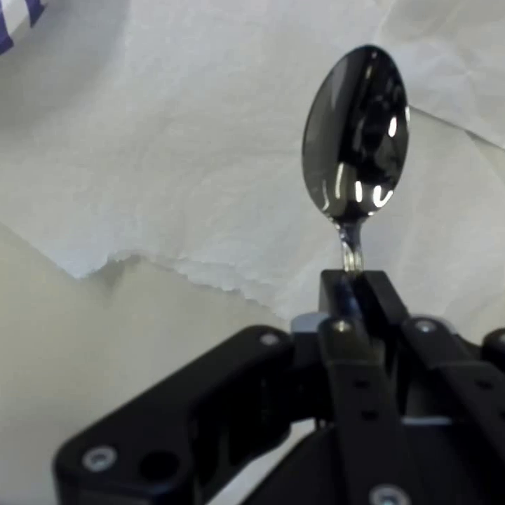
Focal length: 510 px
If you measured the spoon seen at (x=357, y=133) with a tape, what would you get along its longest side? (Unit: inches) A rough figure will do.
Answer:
2 in
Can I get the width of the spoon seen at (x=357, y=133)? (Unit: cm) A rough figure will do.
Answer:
3 cm
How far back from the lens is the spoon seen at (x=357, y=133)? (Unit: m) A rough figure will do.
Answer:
0.16 m
